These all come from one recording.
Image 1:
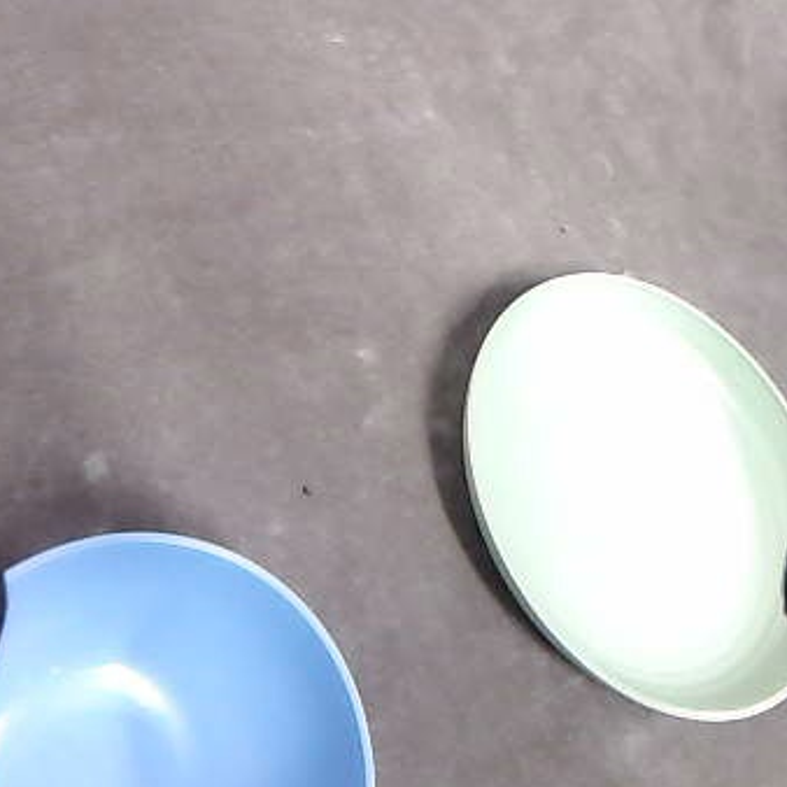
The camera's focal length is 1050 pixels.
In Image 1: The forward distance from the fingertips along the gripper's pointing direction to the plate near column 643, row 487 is thirty-two centimetres.
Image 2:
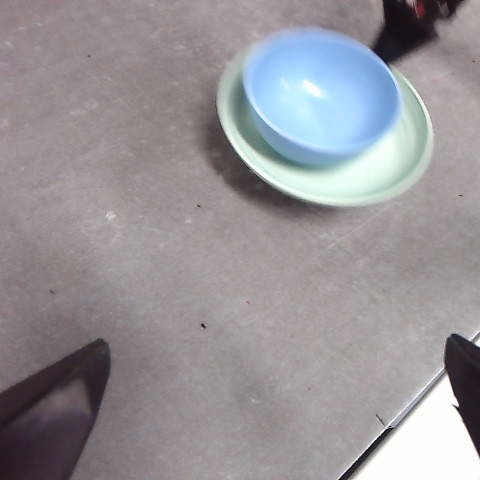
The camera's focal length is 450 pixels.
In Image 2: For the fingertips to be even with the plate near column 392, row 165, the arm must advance thirty-five centimetres.
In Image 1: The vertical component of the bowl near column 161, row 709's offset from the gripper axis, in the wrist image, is seventeen centimetres down.
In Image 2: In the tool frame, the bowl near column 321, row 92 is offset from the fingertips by four centimetres to the right, five centimetres up and thirty-nine centimetres forward.
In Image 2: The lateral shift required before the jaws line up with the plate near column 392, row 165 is eleven centimetres to the right.
